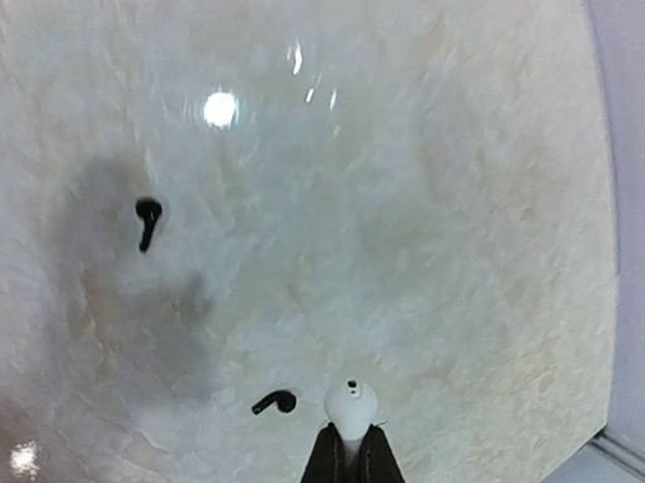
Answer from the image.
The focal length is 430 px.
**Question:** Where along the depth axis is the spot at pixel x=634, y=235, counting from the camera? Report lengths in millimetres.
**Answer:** 405 millimetres

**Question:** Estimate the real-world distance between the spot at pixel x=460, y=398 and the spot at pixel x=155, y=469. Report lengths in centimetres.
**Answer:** 27.0 centimetres

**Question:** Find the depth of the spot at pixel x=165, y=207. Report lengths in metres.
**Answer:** 0.253 metres

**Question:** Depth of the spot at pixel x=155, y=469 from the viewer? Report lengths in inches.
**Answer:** 11.1 inches

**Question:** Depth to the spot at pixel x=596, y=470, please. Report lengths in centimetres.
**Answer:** 50.3 centimetres

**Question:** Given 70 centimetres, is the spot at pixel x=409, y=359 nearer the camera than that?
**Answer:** yes

